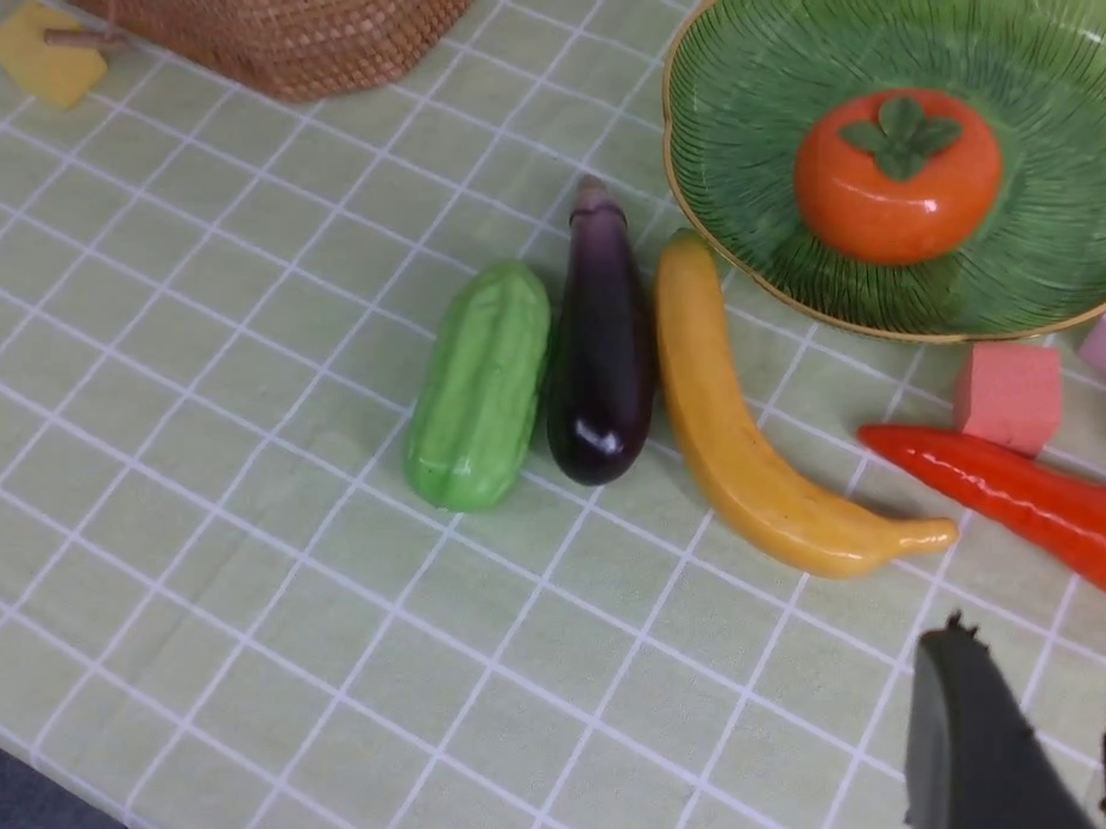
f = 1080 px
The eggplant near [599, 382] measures 44 mm across.
